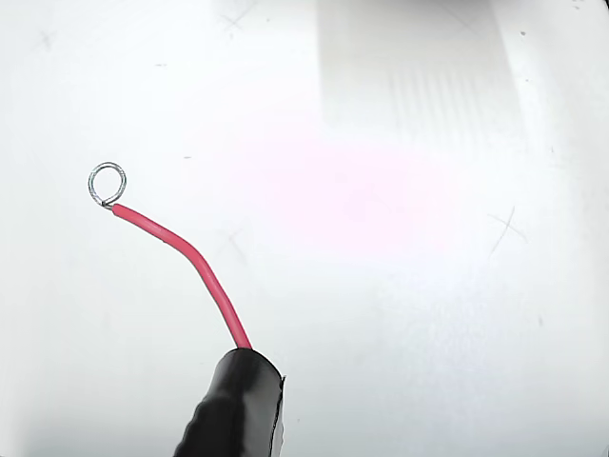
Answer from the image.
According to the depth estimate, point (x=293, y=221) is 0.260 m from the camera.
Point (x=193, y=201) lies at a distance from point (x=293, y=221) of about 0.042 m.
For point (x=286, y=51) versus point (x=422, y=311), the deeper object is point (x=286, y=51).
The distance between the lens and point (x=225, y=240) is 0.256 m.
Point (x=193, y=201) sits 0.263 m from the camera.
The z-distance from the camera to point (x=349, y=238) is 0.257 m.
